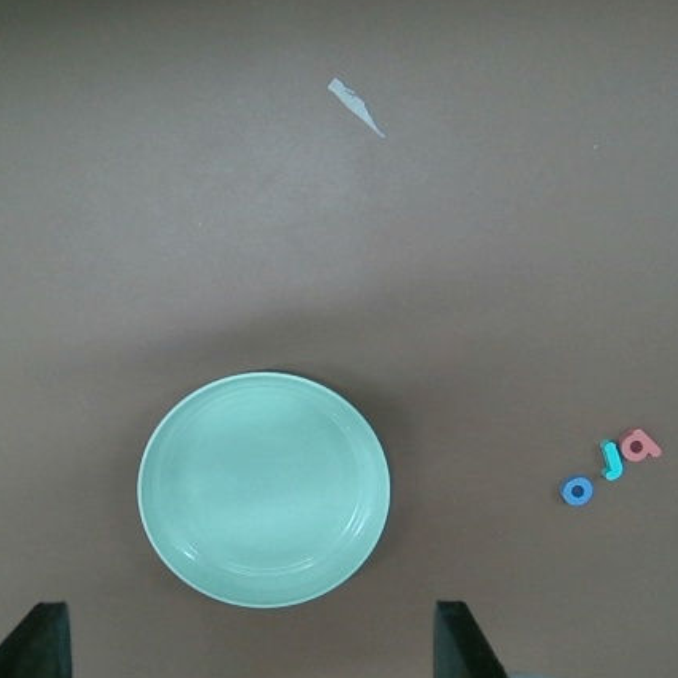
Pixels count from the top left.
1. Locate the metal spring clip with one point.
not visible
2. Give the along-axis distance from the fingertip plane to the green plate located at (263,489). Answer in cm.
34.1 cm
